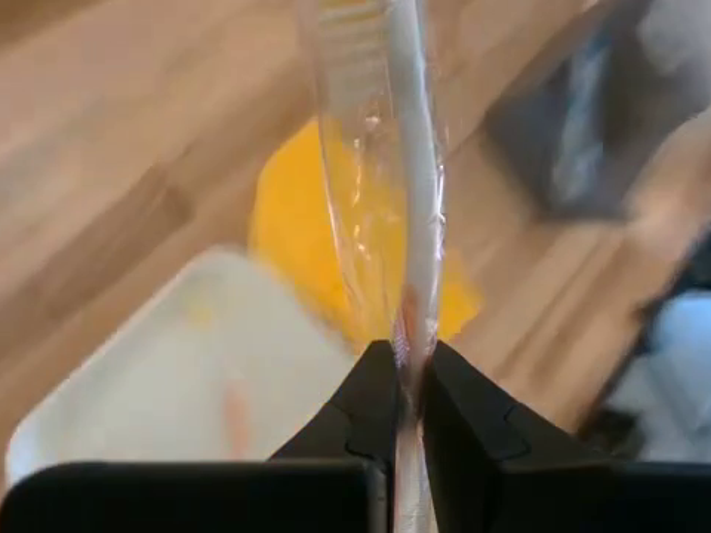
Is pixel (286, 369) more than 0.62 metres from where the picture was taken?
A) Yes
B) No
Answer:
B
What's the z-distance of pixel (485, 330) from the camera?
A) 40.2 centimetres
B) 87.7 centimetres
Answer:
A
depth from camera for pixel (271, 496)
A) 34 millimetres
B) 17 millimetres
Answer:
A
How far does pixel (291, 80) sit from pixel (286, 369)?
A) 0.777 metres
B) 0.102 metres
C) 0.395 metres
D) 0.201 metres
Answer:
D
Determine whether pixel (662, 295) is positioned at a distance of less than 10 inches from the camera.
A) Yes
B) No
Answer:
B
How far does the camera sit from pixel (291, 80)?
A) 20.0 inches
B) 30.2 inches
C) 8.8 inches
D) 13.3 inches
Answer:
D
